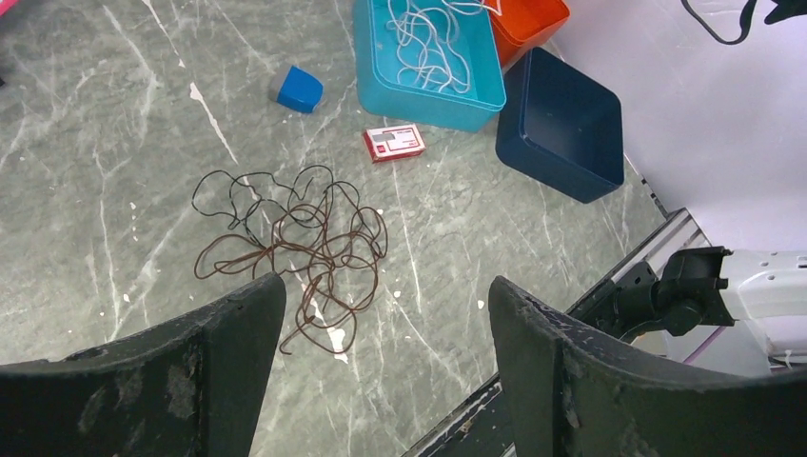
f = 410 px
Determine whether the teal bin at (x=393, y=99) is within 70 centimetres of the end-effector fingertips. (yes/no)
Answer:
yes
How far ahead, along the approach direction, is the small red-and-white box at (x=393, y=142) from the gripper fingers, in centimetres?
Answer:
Close to 30.9 centimetres.
